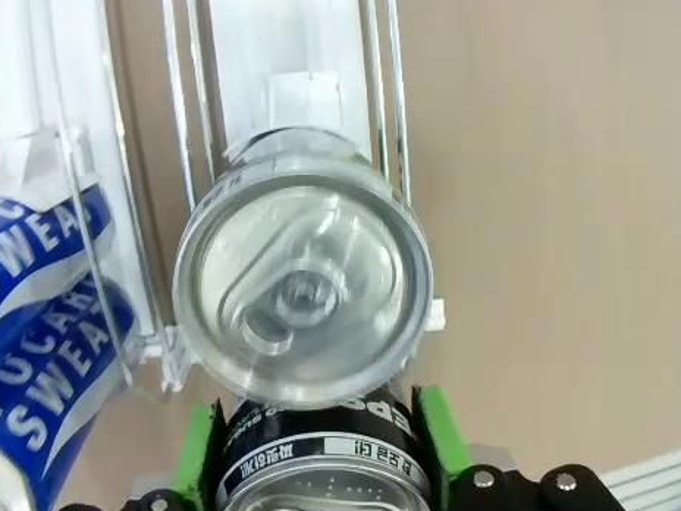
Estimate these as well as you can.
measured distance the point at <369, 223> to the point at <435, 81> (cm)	15.9
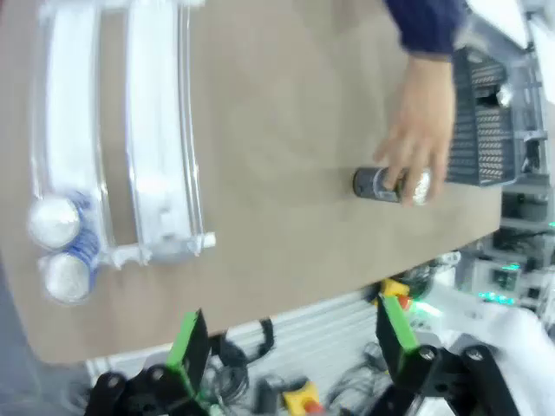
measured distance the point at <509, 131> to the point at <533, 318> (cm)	47.3
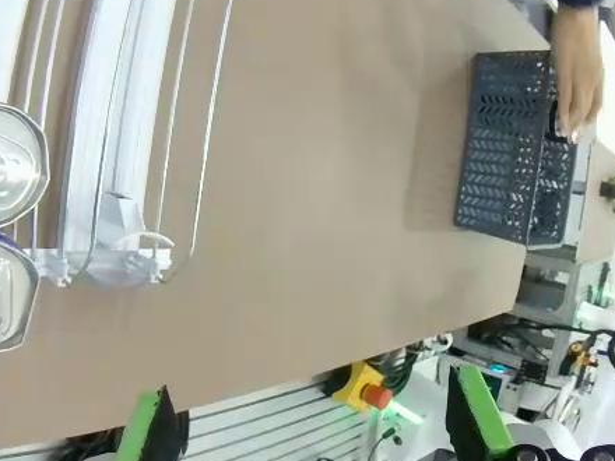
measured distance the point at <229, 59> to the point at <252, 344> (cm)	27.5
